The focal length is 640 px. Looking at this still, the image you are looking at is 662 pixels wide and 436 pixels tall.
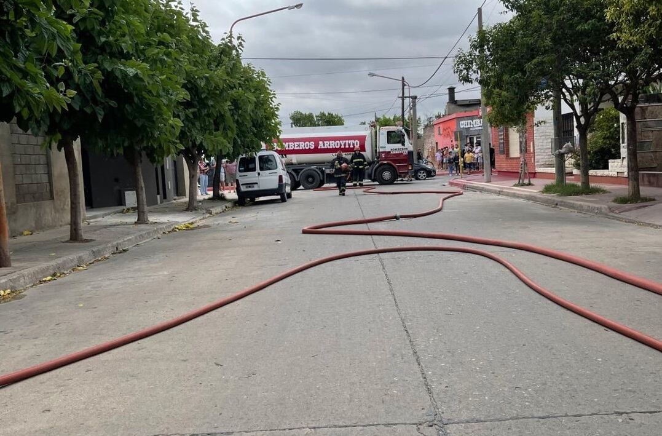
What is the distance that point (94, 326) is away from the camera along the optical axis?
614cm

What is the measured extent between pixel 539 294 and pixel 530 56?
10.8 m

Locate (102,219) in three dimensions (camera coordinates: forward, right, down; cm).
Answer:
(1844, -661, 5)

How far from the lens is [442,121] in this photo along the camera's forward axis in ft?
191

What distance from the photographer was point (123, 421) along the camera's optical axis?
149 inches

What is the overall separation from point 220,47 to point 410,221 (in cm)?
1094

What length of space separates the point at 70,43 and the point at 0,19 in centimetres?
83

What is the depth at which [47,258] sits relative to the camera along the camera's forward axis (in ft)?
34.0

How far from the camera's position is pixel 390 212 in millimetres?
15781

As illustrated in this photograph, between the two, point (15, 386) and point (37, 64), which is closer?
point (15, 386)

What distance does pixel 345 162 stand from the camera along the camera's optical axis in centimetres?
2502

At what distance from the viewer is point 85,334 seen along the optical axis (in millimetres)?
5875

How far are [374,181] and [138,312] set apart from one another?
2791cm

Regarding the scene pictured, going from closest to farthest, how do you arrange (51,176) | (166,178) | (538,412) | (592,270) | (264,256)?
(538,412), (592,270), (264,256), (51,176), (166,178)

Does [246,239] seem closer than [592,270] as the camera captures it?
No

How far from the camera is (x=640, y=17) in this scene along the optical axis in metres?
11.7

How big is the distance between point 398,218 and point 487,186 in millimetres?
12561

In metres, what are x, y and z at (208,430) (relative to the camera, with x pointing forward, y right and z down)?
(3.59, -0.69, 1.20)

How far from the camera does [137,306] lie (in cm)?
694

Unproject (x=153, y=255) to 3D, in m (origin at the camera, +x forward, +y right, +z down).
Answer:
(11.31, -3.16, 0.67)

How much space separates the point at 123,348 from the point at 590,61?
13472mm

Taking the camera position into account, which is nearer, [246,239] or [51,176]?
[246,239]

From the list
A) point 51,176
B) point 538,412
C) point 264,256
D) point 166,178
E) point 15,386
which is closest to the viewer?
point 538,412
